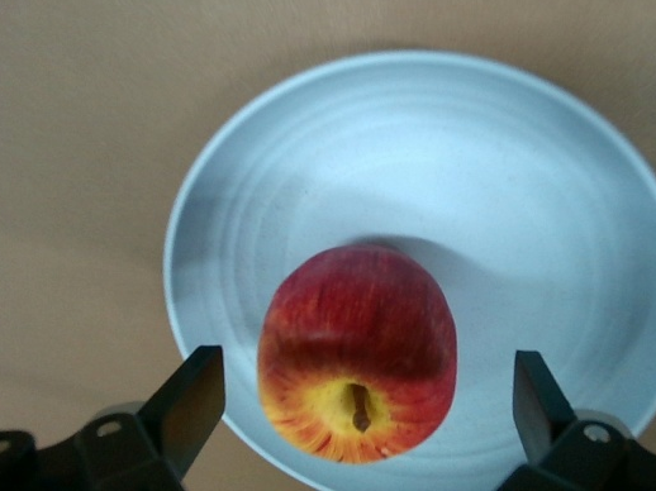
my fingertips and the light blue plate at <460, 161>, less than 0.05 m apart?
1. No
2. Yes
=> 1
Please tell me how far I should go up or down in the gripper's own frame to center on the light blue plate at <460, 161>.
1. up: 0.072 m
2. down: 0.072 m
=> 1
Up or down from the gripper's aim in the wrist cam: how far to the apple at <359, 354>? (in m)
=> up: 0.015 m
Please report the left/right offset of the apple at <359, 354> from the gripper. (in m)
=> left: 0.002 m
